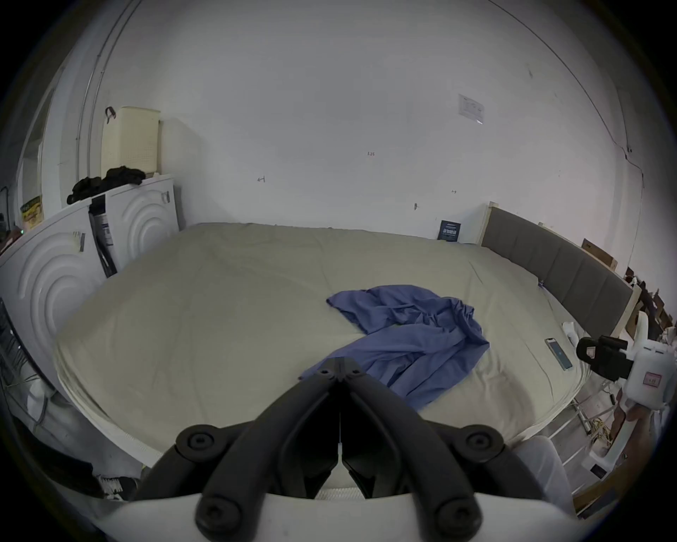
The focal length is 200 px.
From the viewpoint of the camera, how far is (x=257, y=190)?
1097 millimetres

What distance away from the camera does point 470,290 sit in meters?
0.642

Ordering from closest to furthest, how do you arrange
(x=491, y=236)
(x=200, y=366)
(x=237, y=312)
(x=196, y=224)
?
(x=200, y=366), (x=237, y=312), (x=196, y=224), (x=491, y=236)

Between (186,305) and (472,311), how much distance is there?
0.758 m

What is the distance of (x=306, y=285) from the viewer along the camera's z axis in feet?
1.892

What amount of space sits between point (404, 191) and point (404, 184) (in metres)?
0.045

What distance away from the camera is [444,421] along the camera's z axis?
0.254 metres

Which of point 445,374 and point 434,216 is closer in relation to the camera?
point 445,374

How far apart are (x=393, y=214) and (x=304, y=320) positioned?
3.256 ft

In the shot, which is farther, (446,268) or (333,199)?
(333,199)

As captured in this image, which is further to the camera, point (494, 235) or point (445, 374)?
point (494, 235)

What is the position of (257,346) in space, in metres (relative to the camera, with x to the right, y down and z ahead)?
(-0.166, 0.152, 0.370)

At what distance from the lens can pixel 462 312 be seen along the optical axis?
1.394ft

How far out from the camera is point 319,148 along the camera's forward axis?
1004 millimetres

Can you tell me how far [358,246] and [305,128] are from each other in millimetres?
756

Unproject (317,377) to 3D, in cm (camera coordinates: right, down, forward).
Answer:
(-1.0, 5.0, 8.7)

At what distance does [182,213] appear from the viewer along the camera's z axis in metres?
1.111

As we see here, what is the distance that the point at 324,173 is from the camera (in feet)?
3.532

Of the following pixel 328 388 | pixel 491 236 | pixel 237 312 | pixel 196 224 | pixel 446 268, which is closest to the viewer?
pixel 328 388

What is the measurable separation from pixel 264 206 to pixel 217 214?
352 mm

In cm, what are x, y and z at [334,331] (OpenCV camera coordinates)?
(-1.1, 13.3, 43.5)

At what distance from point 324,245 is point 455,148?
1.080m

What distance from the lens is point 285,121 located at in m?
0.913
